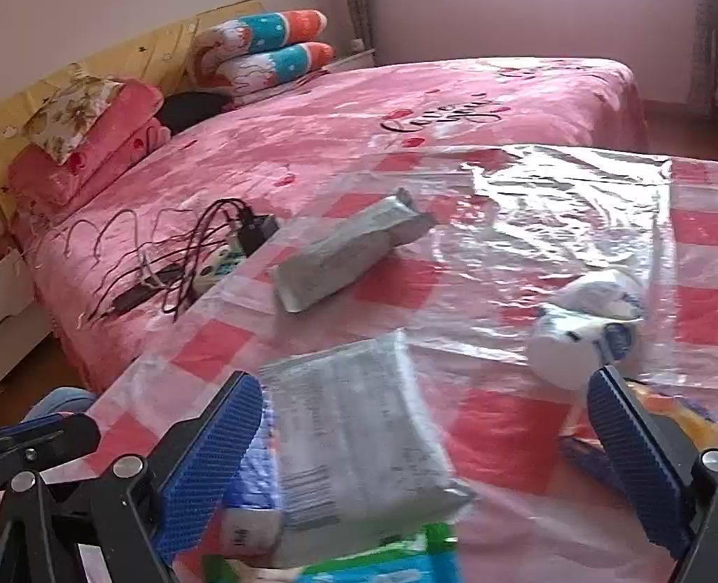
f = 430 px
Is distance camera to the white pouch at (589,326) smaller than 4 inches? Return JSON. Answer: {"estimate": false}
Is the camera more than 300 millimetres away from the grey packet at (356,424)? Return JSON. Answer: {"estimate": false}
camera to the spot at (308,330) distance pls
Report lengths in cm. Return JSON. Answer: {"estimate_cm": 30.8}
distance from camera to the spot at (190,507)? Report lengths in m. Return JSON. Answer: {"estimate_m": 0.079}
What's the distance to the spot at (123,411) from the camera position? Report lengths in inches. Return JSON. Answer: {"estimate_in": 11.3}
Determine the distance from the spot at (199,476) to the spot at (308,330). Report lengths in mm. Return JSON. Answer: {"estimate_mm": 223}
